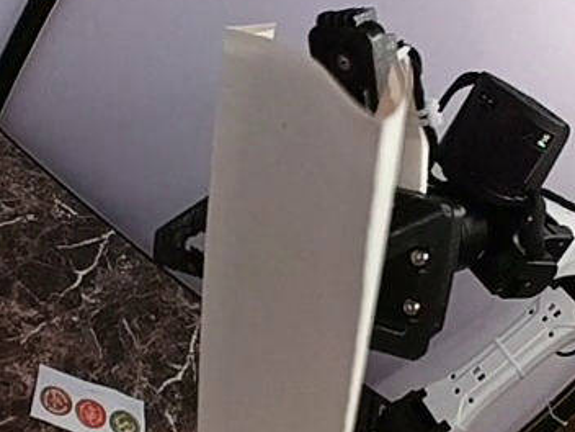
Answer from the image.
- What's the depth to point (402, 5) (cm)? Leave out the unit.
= 67.2
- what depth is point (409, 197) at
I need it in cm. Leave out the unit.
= 22.9
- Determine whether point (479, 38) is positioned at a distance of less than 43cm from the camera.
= no
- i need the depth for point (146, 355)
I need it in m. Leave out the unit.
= 0.608
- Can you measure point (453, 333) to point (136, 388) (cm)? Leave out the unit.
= 45.8
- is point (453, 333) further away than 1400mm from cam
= no
